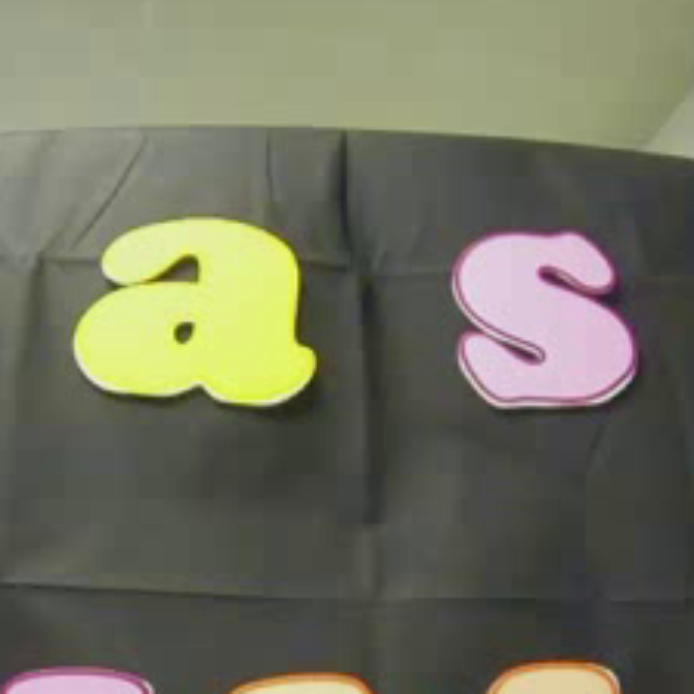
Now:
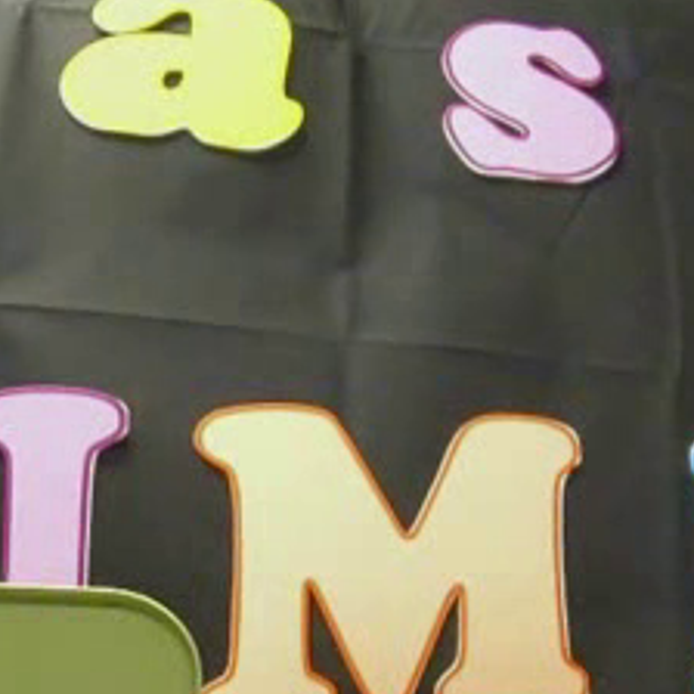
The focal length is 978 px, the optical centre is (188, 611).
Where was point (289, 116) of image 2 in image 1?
[302, 363]
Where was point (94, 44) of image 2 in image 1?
[105, 298]
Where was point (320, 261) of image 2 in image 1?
[342, 520]
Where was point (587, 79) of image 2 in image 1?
[598, 286]
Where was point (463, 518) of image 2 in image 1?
out of view
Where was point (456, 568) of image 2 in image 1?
out of view
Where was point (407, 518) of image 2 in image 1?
out of view
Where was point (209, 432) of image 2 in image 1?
out of view
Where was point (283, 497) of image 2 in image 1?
out of view
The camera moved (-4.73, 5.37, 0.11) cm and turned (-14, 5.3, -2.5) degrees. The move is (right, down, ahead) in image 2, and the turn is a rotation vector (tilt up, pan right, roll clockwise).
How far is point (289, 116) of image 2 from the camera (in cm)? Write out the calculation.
In image 1: (302, 363)
Lens distortion: too large to triangulate
Depth: about 77.8 cm
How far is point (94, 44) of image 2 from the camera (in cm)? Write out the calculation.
In image 1: (105, 298)
Lens distortion: too large to triangulate
Depth: about 76.7 cm
